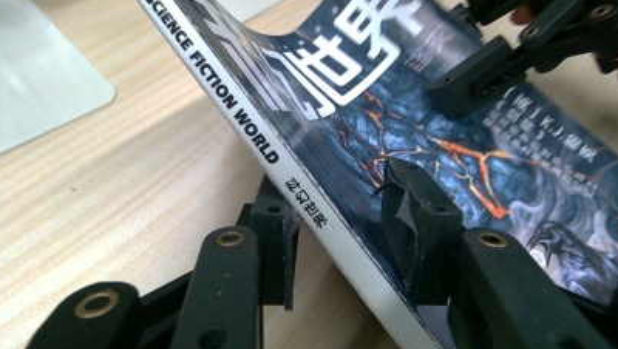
the cover at column 373, row 101 distance from viewpoint - 17.4 cm
the cover at column 373, row 101 to the point at column 105, row 22 straight line - 16.8 cm
depth to the point at column 105, row 22 - 20.3 cm
the point at column 87, row 215 to the point at column 611, row 226 straight line - 23.8 cm
